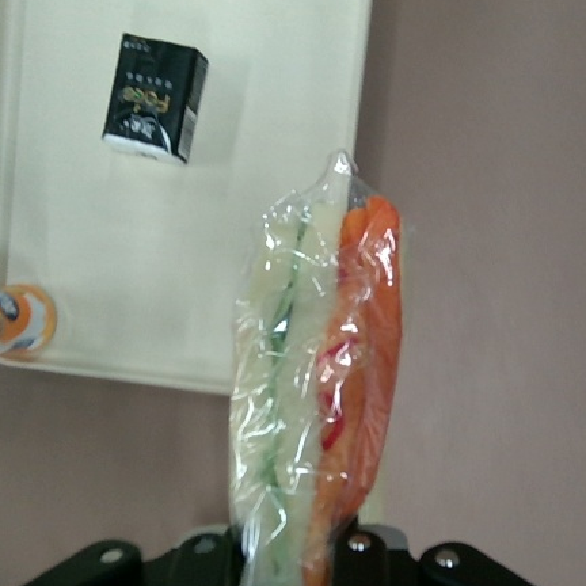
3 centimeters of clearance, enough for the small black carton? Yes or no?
No.
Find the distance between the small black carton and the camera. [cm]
34.1
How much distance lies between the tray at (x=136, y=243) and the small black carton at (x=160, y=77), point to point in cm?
11.4
